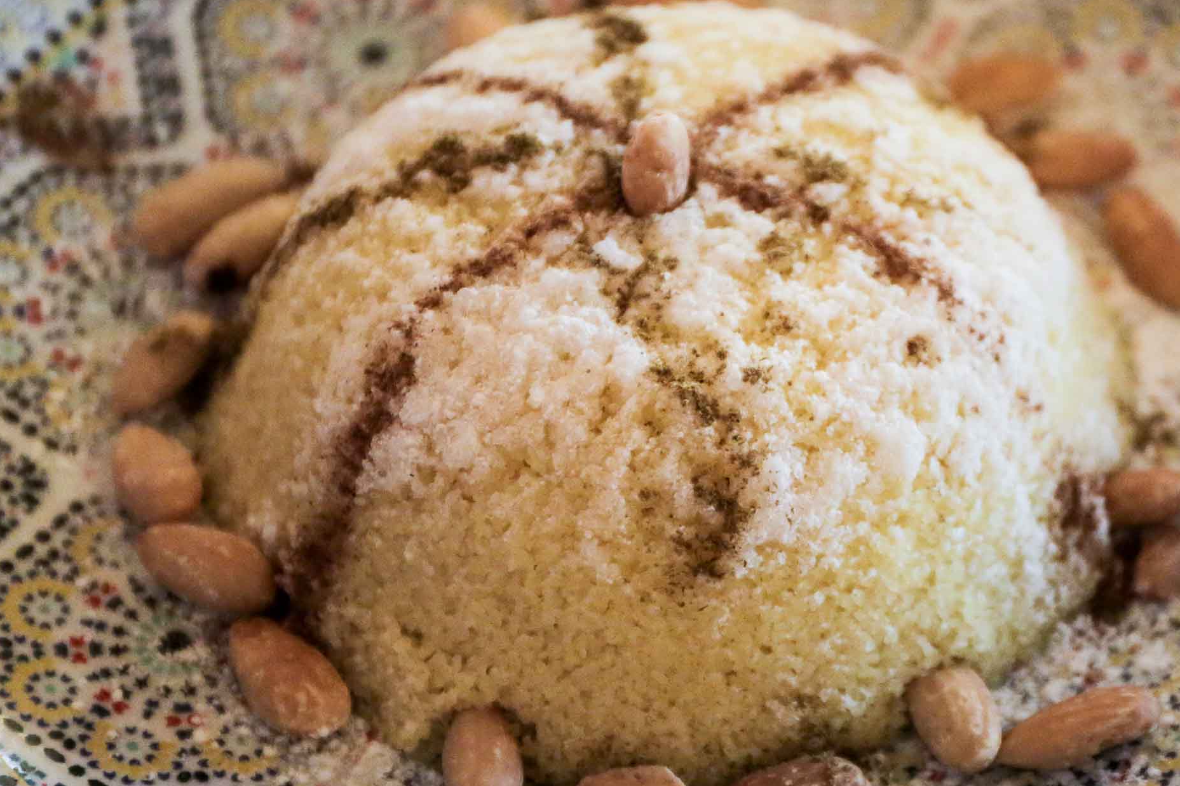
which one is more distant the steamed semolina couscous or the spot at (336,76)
The farther one is the spot at (336,76).
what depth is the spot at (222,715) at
Somewhere near 355 mm.
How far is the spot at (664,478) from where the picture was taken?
344 mm, roughly.
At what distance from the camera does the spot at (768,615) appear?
Approximately 348 mm.
